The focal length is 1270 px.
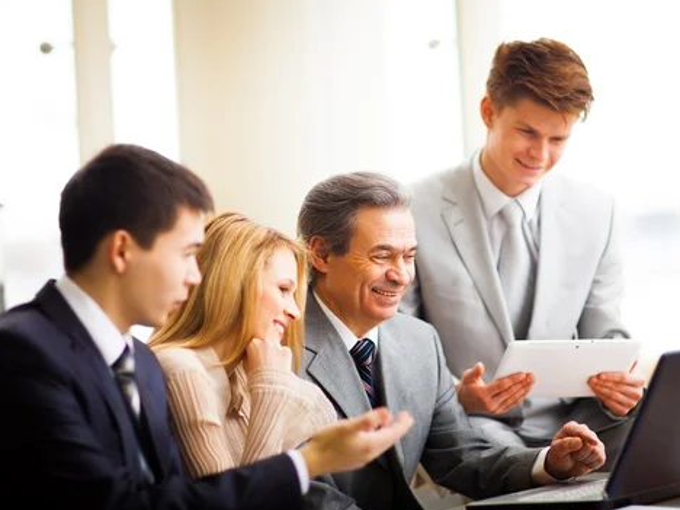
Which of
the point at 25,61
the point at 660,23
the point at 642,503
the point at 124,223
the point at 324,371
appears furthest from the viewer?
the point at 660,23

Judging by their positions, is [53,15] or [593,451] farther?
[53,15]

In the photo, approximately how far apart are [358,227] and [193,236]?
3.56 ft

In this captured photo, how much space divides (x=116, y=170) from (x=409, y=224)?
4.05 feet

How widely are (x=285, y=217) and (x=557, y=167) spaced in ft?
4.03

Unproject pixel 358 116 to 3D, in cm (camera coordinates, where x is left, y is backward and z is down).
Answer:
(-7, -485, -53)

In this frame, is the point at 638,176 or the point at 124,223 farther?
the point at 638,176

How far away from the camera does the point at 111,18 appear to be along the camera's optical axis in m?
4.48

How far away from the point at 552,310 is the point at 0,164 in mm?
1913

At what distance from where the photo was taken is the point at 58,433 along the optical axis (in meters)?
1.71

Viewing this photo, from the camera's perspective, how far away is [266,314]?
8.07 ft

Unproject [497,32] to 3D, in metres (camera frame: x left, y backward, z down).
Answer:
(-0.64, -5.10, -0.90)

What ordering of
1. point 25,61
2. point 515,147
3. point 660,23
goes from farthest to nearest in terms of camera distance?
point 660,23
point 25,61
point 515,147

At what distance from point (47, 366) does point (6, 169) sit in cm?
270

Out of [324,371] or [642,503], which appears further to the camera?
[324,371]

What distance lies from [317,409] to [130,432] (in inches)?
32.3

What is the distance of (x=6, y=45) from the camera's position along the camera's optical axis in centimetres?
431

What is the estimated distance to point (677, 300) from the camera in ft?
17.4

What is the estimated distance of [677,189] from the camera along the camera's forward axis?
526 centimetres

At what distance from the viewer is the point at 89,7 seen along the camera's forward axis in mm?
4398

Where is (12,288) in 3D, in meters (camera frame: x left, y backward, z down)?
(1.12, -4.37, 0.11)

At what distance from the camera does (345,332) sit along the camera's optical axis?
9.69ft

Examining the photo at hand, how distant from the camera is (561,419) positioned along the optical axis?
12.2 ft
